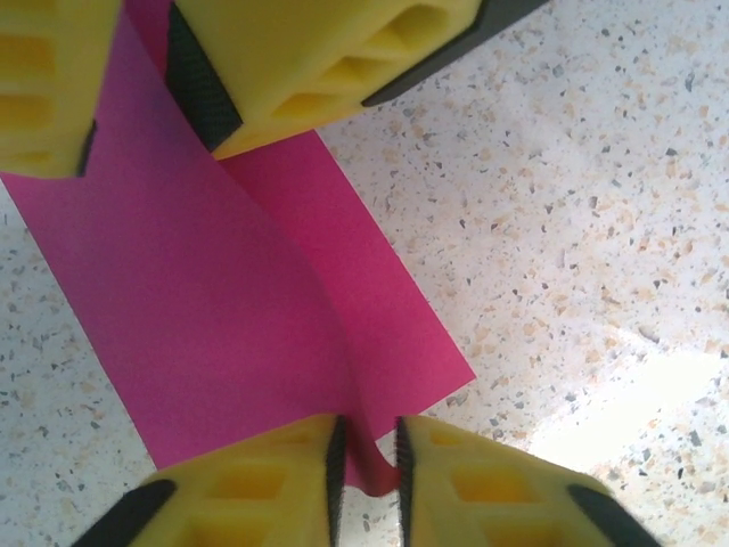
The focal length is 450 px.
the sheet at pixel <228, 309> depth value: 13.2 centimetres
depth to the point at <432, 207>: 13.1 centimetres
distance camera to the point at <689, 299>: 12.3 centimetres
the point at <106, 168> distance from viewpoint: 13.9 centimetres
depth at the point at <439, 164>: 13.2 centimetres
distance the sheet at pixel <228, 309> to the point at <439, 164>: 7.6 centimetres
